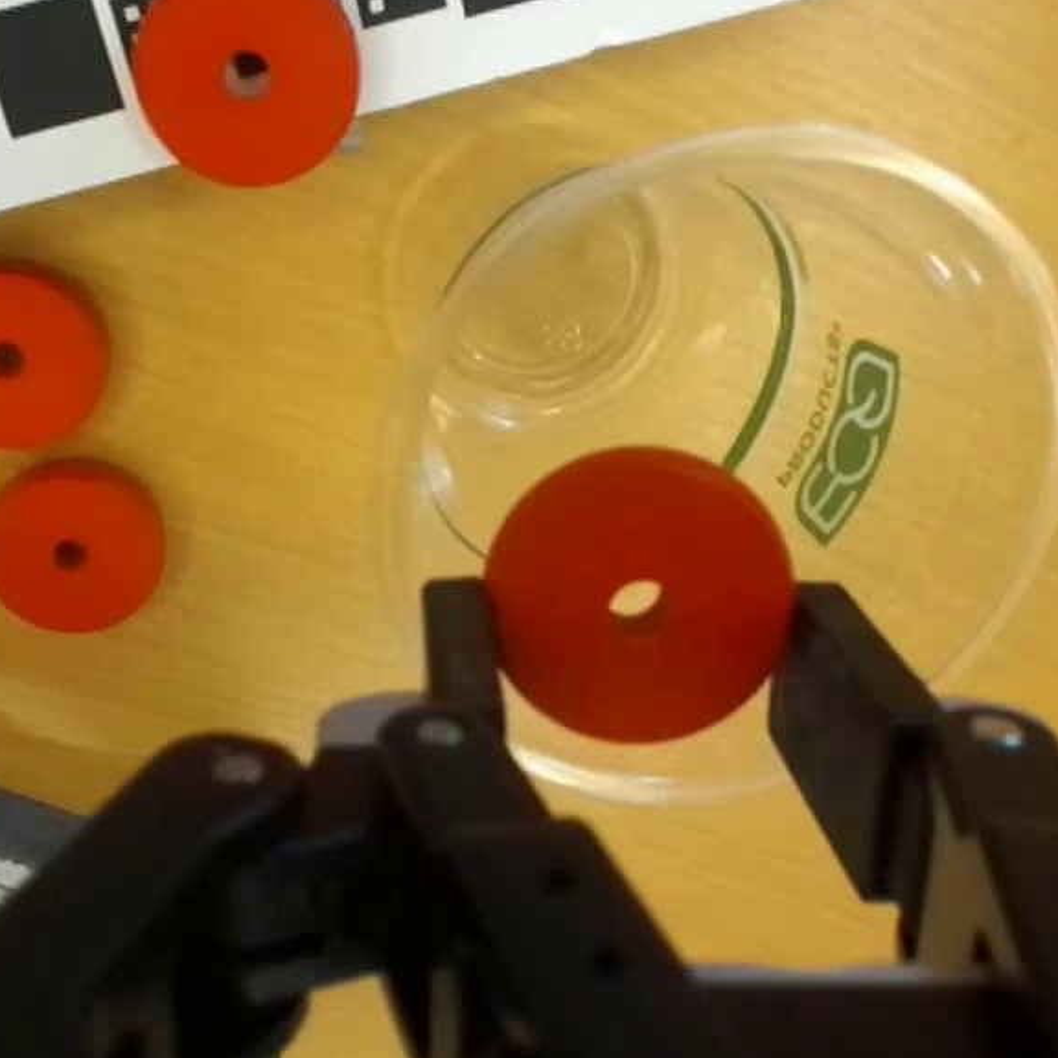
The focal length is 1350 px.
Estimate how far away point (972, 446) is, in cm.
30.3
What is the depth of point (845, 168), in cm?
27.2
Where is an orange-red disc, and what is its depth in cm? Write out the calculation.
Location: (637, 519)
Opposite edges: (613, 449), (671, 738)
Size in the image = √((671 - 613)² + (738 - 449)²) = 295 px
Physical size ≈ 3.6 cm
Depth = focal length · physical size / size in the image = 1350 · 3.6 / 295 = 16.5 cm
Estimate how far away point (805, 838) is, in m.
0.345
